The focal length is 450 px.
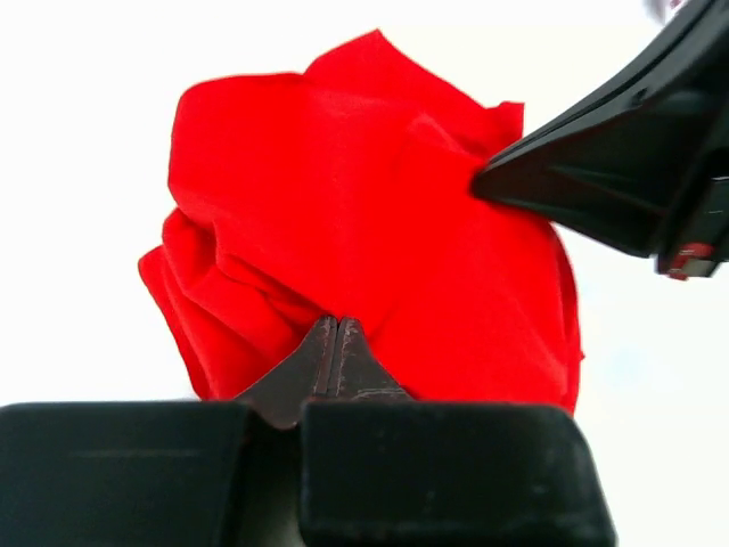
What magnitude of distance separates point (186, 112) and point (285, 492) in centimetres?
20.8

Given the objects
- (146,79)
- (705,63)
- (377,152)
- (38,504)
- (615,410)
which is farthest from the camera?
(615,410)

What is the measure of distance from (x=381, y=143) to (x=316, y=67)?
8.6cm

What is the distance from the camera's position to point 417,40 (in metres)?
0.307

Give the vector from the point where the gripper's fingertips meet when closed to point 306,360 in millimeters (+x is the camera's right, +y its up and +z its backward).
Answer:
(-6, -2, 46)

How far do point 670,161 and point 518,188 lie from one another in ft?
0.188

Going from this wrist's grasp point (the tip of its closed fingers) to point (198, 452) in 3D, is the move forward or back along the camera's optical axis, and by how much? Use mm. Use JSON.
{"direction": "back", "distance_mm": 116}

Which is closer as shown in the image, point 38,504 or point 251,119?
point 38,504

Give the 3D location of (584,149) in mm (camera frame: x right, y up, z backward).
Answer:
(88, 49, -171)

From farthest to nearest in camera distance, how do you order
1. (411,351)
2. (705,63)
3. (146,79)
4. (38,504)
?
(146,79) > (411,351) > (705,63) > (38,504)

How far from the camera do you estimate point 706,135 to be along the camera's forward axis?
143mm

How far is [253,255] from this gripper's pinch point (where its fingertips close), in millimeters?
55

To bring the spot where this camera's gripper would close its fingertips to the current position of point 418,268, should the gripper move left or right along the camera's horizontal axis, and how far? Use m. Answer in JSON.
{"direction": "right", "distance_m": 0.033}

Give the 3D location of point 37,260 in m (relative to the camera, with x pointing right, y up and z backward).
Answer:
(-0.163, 0.009, -0.226)

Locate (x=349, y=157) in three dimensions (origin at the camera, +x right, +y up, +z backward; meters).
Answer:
(-0.003, 0.056, -0.207)

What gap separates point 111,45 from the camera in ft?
0.796

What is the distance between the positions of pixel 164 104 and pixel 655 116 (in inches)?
9.28

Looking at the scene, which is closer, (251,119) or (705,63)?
(705,63)

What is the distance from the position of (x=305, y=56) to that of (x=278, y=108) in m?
0.074

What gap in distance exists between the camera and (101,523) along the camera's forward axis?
0.030 meters

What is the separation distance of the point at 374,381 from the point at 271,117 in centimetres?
17.2

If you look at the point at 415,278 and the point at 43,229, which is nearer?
the point at 415,278

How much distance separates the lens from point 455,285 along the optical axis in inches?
7.84

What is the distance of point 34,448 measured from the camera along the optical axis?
0.033 m

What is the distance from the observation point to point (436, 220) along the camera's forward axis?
0.692ft

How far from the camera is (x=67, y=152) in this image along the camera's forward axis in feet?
0.764

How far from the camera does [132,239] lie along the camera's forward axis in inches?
9.50
